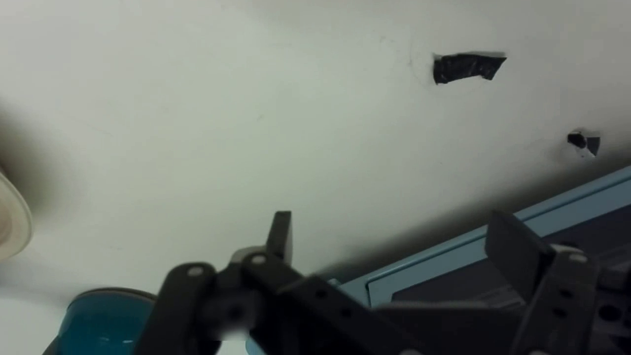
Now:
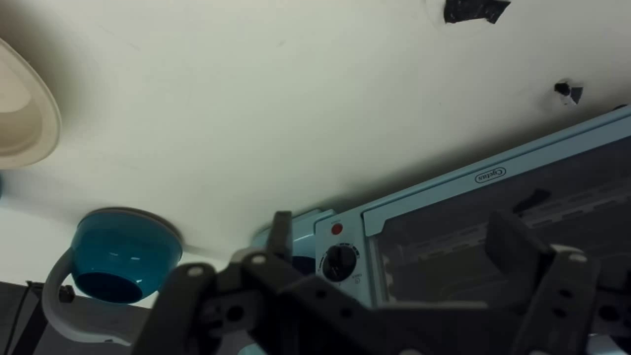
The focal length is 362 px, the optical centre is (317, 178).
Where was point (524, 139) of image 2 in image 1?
[539, 192]
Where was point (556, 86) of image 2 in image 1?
[569, 136]
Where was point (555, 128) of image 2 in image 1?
[573, 180]
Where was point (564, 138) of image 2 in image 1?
[585, 195]
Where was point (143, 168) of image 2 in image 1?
[129, 248]
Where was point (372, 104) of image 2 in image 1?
[366, 169]
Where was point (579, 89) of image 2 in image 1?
[596, 139]
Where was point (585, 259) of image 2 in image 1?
on the gripper
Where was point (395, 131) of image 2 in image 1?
[395, 194]
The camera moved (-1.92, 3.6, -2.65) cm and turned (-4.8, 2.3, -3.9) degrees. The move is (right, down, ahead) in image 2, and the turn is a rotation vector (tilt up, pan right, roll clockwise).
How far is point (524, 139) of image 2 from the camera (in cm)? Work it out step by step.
Same point in image 1: (539, 192)
Lens distortion: small
With the camera's turn undone = (539, 192) rotated by (4.8, -2.3, 3.9) degrees = (519, 176)
Parallax in y = 176 - 139 = 37 px
Pixels from centre = 176 - 178 = -2 px
Depth = (focal length · move down - pixels from centre · move ahead) / parallax = (362 · 3.6 - (-2) · (-2.65)) / 37 = (1303.2 - 5.3) / 37 = 1297.9 / 37 = 35.1 cm
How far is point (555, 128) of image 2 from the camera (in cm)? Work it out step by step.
Same point in image 1: (573, 180)
Lens distortion: small
With the camera's turn undone = (573, 180) rotated by (4.8, -2.3, 3.9) degrees = (552, 166)
Parallax in y = 166 - 128 = 38 px
Pixels from centre = 166 - 178 = -12 px
Depth = (focal length · move down - pixels from centre · move ahead) / parallax = (362 · 3.6 - (-12) · (-2.65)) / 38 = (1303.2 - 31.8) / 38 = 1271.4 / 38 = 33.5 cm
